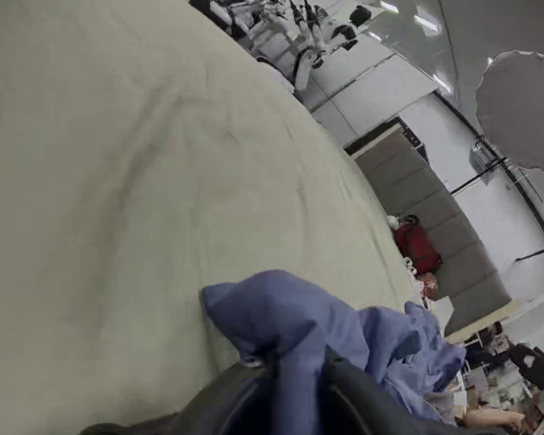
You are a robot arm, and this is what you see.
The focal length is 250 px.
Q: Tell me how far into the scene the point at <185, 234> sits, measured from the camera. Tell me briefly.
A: 134 mm, roughly.
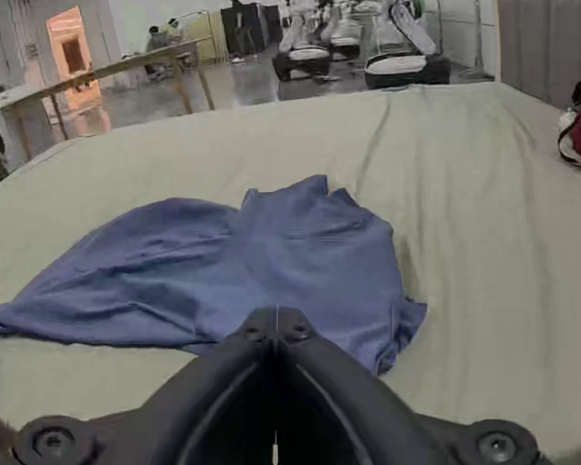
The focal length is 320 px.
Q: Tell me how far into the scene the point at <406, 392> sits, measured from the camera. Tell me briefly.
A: 248 mm, roughly.
